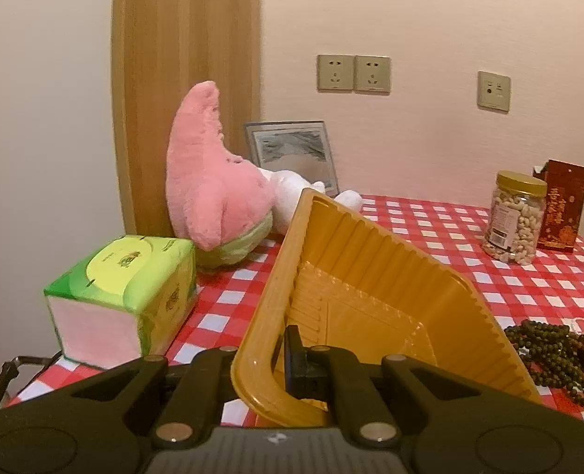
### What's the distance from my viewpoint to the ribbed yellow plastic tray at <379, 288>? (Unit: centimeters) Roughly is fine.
Looks like 34 centimeters.

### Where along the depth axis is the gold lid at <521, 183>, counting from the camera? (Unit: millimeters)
The camera is 447 millimeters from the gold lid at <521, 183>.

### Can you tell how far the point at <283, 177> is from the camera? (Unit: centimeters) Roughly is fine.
About 49 centimeters.

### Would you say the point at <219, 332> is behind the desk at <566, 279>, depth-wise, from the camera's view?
no

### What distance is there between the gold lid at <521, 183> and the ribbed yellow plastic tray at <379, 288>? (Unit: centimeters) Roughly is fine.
32 centimeters

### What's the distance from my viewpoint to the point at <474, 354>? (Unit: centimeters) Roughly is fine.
I'd say 25 centimeters.

